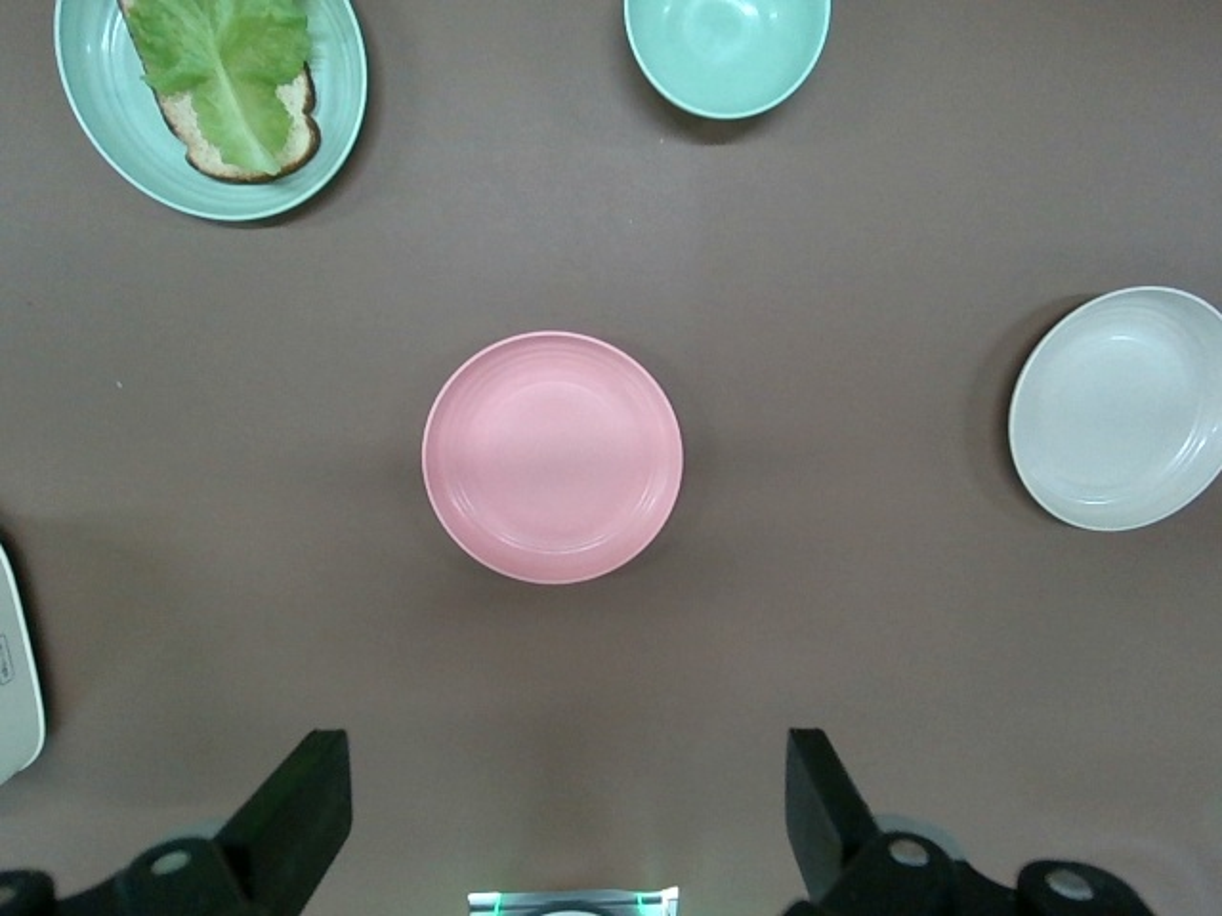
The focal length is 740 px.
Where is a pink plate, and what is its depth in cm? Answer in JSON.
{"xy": [550, 457], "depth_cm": 58.4}
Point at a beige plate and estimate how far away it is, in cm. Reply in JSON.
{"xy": [1121, 405], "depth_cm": 59.3}
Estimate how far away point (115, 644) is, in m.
0.604
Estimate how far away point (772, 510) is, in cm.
60.6
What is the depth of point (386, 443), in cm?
57.8
